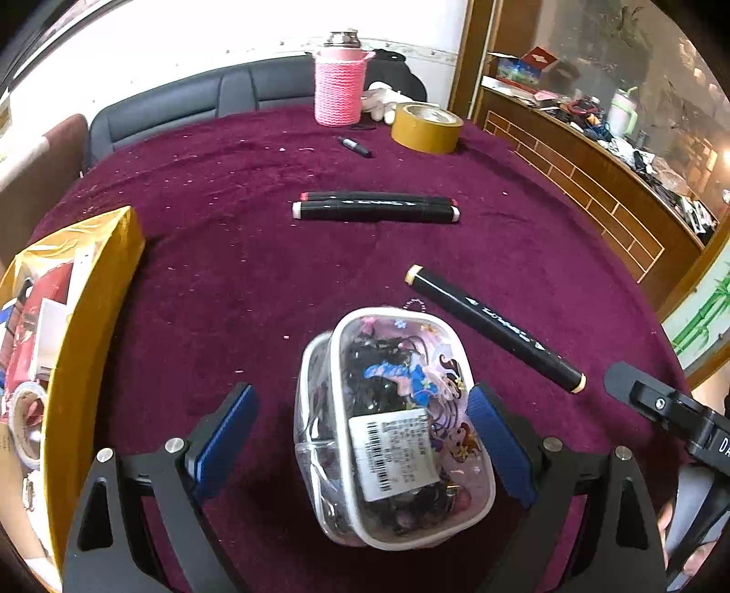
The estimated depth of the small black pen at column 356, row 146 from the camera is 32.8 cm.
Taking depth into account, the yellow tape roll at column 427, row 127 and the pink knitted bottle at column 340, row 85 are 15.9 cm apart.
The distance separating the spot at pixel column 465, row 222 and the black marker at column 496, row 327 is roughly 13.0 cm.
